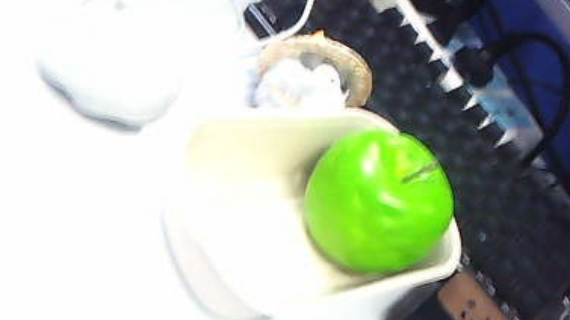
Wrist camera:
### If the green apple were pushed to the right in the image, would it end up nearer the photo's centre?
no

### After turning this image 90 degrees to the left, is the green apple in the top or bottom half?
top

